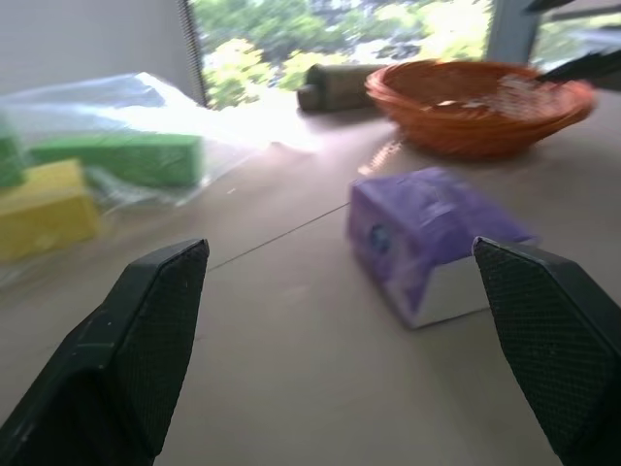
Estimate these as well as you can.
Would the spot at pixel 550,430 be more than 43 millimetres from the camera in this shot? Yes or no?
yes
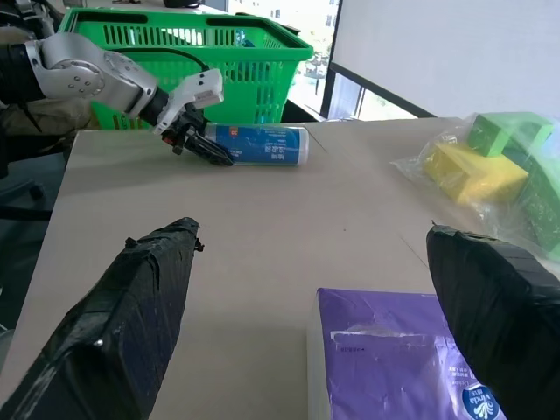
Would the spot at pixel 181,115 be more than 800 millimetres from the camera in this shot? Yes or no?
no
